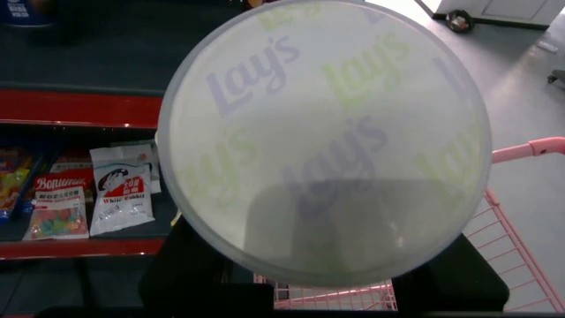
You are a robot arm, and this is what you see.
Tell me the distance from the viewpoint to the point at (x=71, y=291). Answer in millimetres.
It's roughly 938 mm from the lens.
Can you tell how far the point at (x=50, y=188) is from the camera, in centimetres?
I'd say 66.7 cm.
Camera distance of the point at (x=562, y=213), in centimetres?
164.9 cm from the camera.
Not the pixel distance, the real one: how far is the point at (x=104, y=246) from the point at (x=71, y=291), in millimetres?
approx 454 mm
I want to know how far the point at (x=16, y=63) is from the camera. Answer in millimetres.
It's roughly 363 mm from the lens.
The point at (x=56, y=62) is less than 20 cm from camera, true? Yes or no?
no
